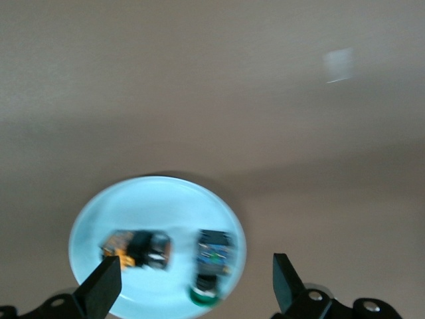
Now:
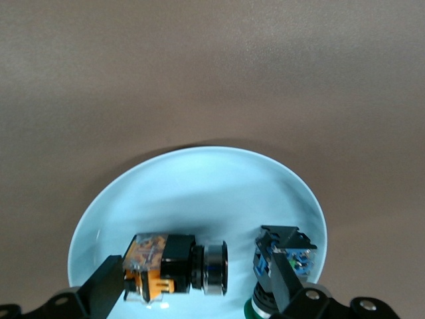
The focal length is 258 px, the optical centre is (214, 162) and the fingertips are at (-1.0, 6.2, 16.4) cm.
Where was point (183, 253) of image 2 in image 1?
[141, 242]
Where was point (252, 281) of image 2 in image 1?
[196, 270]
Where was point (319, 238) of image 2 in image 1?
[237, 240]
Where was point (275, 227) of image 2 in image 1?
[208, 231]
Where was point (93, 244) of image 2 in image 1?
[86, 234]
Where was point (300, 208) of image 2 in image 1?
[224, 219]
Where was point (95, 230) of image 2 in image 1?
[87, 224]
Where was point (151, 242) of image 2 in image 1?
[122, 234]
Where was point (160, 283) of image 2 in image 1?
[126, 260]
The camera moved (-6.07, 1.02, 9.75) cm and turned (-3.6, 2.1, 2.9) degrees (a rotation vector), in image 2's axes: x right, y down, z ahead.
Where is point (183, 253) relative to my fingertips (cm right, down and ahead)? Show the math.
In image 1: (141, 242)
Lens distortion: small
Corrected for the turn = (141, 242) rotated by (3.6, -2.1, -2.9) degrees = (136, 229)
Disparity in x = 136 - 183 = -47 px
Pixels from centre = 136 - 214 = -78 px
Depth = (focal length * move right - pixels from centre * move ahead) / disparity = (258 * (-6.07) - (-78) * 9.75) / (-47) = (-1566.06 - (-760.5)) / (-47) = -805.56 / (-47) = 17.1 cm
Right of the camera = (x - centre x) * depth / focal length = (183 - 214) * 17.1 / 258 = -2.1 cm
Down from the camera = (y - centre y) * depth / focal length = (253 - 162) * 17.1 / 258 = 6.0 cm
From the fingertips = (right, down, depth) - fingertips = (-2.1, 6.0, 17.1) - (-1.0, 6.2, 16.4) = (-1.1, -0.2, 0.7) cm
If I closed now, would that point be between the fingertips? maybe
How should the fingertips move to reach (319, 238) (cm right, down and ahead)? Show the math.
In image 1: (237, 240)
Lens distortion: small
Corrected for the turn = (237, 240) rotated by (3.6, -2.1, -2.9) degrees = (231, 221)
Disparity in x = 231 - 319 = -88 px
Pixels from centre = 231 - 214 = 17 px
Depth = (focal length * move right - pixels from centre * move ahead) / disparity = (258 * (-6.07) - 17 * 9.75) / (-88) = (-1566.06 - 165.75) / (-88) = -1731.81 / (-88) = 19.7 cm
Right of the camera = (x - centre x) * depth / focal length = (319 - 214) * 19.7 / 258 = 8.0 cm
Down from the camera = (y - centre y) * depth / focal length = (238 - 162) * 19.7 / 258 = 5.8 cm
From the fingertips = (right, down, depth) - fingertips = (8.0, 5.8, 19.7) - (-1.0, 6.2, 16.4) = (9.0, -0.4, 3.3) cm
If I closed now, would that point be between the fingertips? no
